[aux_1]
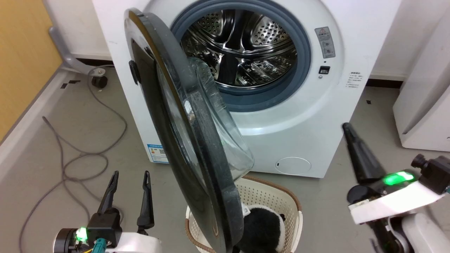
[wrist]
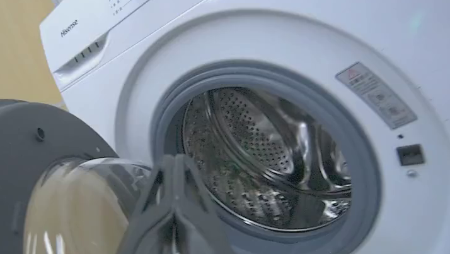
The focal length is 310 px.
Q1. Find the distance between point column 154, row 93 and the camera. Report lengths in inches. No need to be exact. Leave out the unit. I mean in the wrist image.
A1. 19

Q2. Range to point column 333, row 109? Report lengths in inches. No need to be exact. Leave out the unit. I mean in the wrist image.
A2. 15

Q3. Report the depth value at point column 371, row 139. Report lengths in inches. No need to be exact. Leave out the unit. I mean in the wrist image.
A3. 15

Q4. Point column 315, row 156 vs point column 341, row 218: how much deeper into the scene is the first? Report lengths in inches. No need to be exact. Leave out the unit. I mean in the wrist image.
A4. 15

